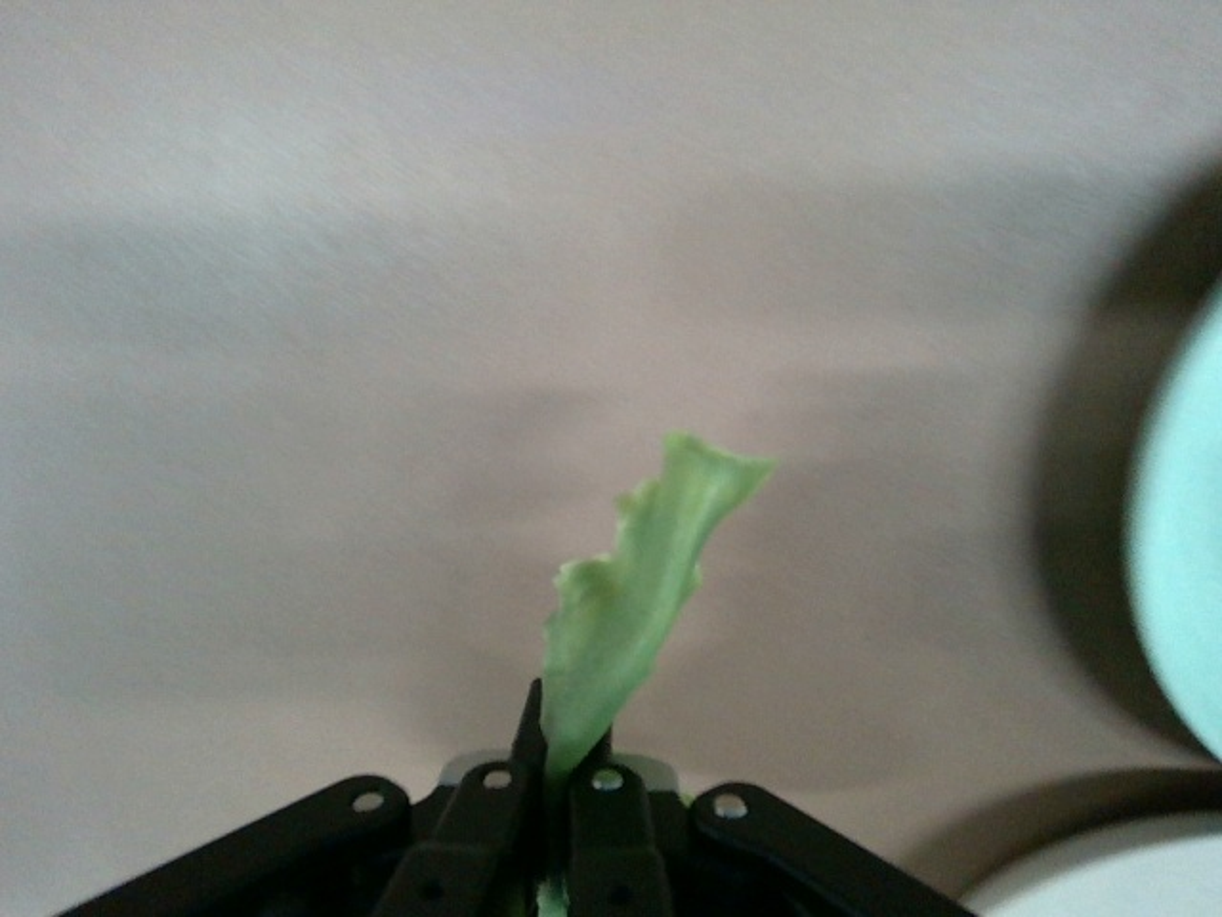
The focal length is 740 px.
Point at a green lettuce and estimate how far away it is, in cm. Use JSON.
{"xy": [621, 600], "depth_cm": 13.6}
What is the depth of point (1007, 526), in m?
0.195
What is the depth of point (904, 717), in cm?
21.6
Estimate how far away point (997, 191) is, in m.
0.170
